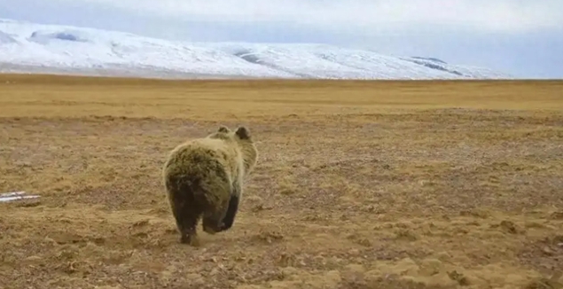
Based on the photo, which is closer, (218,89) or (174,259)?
(174,259)

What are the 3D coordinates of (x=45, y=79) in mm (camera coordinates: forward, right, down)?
(66085, -21854, -6038)

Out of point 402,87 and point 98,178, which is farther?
point 402,87

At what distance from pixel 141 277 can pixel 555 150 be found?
13111 millimetres

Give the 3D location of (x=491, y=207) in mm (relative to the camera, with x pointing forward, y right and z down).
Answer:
(10554, 3100, 935)

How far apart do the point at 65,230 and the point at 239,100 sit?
32.6m

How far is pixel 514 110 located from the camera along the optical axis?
31.5m

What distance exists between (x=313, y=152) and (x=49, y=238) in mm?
9372

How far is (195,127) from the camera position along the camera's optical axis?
77.5ft

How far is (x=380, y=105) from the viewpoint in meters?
36.4

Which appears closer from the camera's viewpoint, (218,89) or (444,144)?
(444,144)

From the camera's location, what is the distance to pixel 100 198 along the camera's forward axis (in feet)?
37.6

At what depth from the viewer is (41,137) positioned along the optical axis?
2015 cm

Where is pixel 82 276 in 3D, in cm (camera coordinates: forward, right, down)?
(711, -199, 131)

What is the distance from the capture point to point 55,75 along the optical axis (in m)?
75.7

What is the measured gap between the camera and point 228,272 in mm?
7138

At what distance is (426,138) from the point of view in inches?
792

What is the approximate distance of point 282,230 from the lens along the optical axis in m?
9.00

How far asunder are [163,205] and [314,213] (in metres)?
2.33

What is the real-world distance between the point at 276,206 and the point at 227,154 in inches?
96.2

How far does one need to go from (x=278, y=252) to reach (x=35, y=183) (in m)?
6.44

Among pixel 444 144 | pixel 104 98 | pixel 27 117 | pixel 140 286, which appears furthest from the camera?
pixel 104 98

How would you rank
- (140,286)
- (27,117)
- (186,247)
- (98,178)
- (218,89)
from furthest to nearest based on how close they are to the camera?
(218,89) → (27,117) → (98,178) → (186,247) → (140,286)
